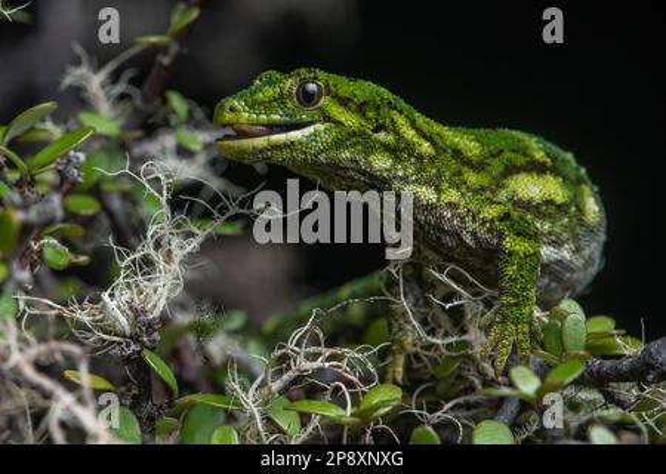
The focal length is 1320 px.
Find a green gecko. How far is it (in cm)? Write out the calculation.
Pixel: (446, 178)
Edges: (247, 89), (597, 270)
Size in pixels = sqrt((597 - 247)^2 + (270 - 89)^2) = 394 px
Physical size ≈ 5.1 cm
Distance = focal length * physical size / size in pixels = 1320 * 5.1 / 394 = 17.1 cm
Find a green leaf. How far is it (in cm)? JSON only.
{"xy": [59, 148], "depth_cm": 14.5}
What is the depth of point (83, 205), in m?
0.173
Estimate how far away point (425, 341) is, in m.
0.167
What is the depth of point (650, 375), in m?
0.140
